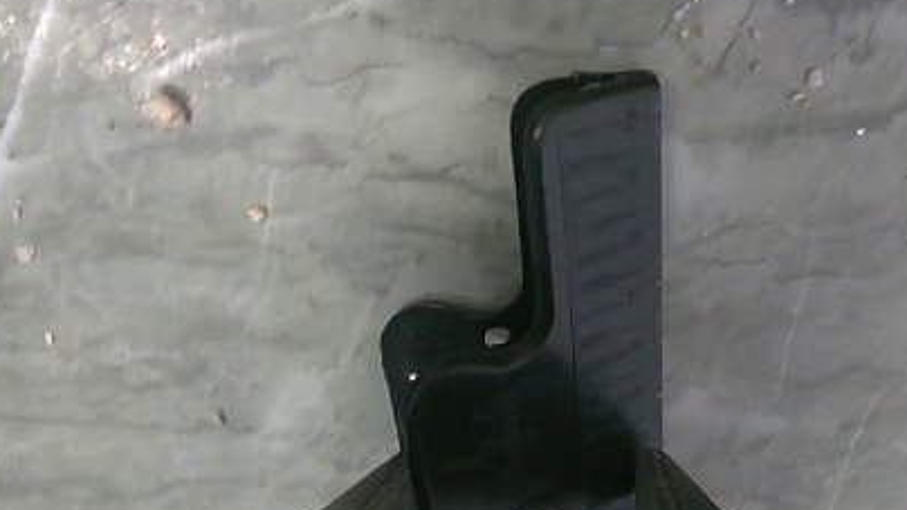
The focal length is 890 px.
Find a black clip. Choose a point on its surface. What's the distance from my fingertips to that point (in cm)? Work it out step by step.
Where the fingertips would meet: pixel (530, 466), depth ≈ 14.9 cm
Black clip: pixel (528, 405), depth ≈ 13.4 cm
Forward = object depth - fingertip depth = 13.4 - 14.9 = -1.5 cm
Right of the fingertips ≈ 0.0 cm
Down from the fingertips ≈ -1.1 cm
Straight-line distance = √(forward² + right² + down²) = √((-1.5)² + 0.0² + (-1.1)²) = 1.9 cm
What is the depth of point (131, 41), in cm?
11.2
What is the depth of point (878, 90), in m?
0.128
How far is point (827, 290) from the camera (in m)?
0.146
